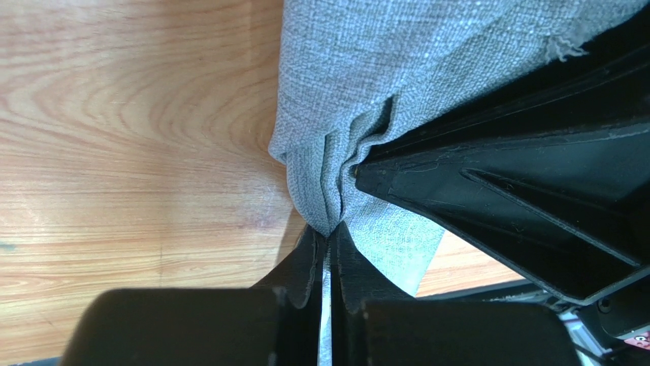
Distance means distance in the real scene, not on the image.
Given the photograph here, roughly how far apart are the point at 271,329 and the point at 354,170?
90 millimetres

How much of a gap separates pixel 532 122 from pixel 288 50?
0.065m

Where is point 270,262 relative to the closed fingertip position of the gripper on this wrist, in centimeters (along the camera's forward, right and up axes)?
(2.4, -3.0, -2.1)

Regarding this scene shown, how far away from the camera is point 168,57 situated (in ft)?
0.278

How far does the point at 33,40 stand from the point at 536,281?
15.0cm

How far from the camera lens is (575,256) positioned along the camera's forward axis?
0.344 feet

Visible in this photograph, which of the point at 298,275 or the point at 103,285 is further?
the point at 103,285

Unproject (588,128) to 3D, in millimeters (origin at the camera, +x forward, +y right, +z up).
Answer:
(71, 56, 13)

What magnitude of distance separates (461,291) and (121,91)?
309 millimetres

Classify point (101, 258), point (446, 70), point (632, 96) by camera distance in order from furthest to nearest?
point (101, 258) > point (446, 70) > point (632, 96)

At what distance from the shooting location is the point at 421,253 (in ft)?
0.591

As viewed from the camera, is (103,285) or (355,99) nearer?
(355,99)

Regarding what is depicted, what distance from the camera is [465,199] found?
105mm

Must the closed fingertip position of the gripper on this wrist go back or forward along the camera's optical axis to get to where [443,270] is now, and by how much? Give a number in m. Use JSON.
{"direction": "forward", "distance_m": 0.105}

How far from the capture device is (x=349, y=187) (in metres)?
0.124

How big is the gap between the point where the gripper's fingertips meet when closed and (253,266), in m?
0.050

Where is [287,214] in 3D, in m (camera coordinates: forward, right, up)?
(0.147, -0.019, -0.013)

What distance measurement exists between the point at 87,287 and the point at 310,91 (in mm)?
135

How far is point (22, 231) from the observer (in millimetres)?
112

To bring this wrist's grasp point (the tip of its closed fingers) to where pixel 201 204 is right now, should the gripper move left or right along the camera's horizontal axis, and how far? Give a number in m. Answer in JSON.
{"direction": "left", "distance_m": 0.049}

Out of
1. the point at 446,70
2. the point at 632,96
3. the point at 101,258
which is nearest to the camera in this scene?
the point at 632,96

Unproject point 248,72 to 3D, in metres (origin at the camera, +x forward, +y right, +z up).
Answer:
(0.094, -0.023, 0.032)

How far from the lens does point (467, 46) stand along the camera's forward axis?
8.6cm

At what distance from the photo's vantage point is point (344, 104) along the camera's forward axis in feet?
0.315

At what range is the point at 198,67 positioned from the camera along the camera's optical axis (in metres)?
0.089

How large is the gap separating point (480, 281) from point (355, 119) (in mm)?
259

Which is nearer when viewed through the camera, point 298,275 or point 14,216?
point 298,275
